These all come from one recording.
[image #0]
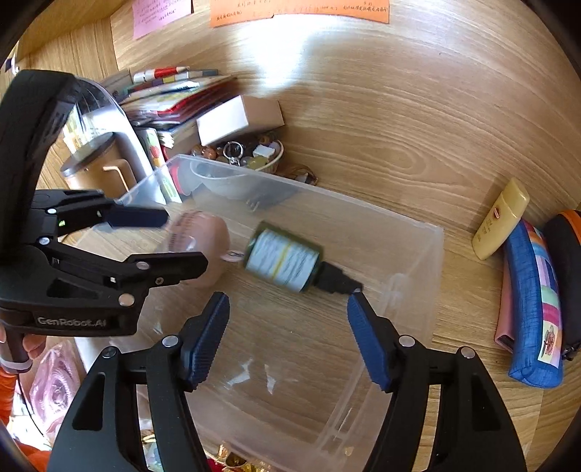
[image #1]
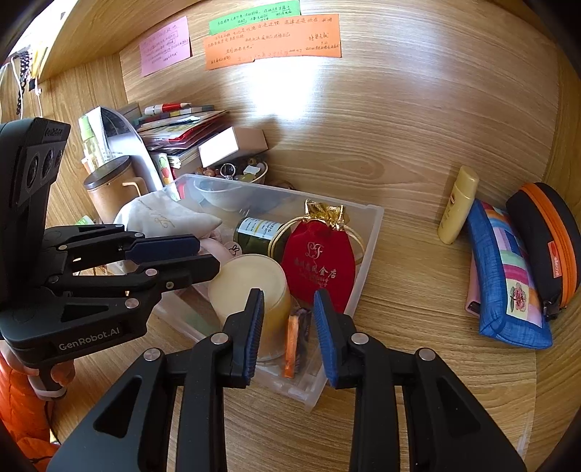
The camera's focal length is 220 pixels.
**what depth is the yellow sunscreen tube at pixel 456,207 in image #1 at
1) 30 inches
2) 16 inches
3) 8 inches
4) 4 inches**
3

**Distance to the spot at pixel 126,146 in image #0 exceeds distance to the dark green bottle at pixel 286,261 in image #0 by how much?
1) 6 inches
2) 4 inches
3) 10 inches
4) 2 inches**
4

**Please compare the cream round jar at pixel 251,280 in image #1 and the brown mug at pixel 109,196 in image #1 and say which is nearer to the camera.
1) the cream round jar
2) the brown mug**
1

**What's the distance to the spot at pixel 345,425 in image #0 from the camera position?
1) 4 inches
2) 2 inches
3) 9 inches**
1

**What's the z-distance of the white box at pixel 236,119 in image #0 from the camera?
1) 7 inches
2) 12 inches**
1

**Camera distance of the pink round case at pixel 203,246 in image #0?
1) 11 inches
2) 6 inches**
2

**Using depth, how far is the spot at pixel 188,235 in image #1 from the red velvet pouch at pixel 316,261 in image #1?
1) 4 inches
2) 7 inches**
1

